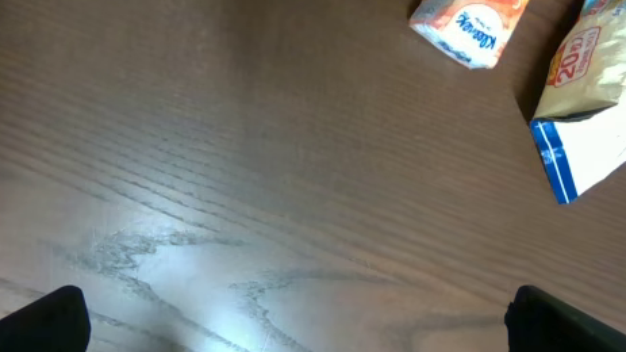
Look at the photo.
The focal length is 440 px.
(1) Figure out the three-component gripper-frame offset to the orange pack located at (467,15).
Solution: Along the gripper's own axes, the orange pack located at (467,15) is offset from the fingertips by 0.098 m right, 0.035 m up and 0.186 m forward.
